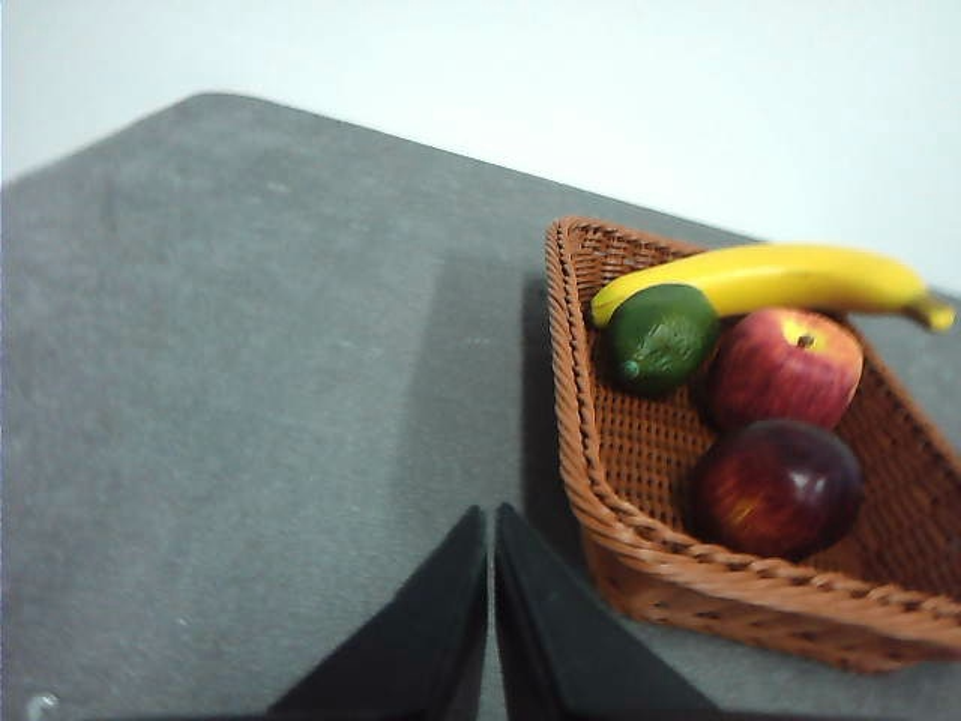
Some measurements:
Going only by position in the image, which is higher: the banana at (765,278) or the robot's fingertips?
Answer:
the banana at (765,278)
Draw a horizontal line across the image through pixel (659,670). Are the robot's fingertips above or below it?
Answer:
above
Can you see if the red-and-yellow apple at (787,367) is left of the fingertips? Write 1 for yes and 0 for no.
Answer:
0
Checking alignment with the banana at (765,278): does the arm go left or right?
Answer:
right
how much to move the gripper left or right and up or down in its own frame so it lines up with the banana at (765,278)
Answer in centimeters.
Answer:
right 16.4 centimeters / down 2.7 centimeters
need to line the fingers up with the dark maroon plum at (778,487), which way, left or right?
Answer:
right
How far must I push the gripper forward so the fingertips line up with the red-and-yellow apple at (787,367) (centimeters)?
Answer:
20.4 centimeters
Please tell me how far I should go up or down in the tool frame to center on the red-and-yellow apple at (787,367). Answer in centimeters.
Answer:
down 4.8 centimeters
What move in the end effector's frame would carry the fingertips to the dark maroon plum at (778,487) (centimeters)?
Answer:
right 11.2 centimeters / down 7.0 centimeters / forward 13.0 centimeters
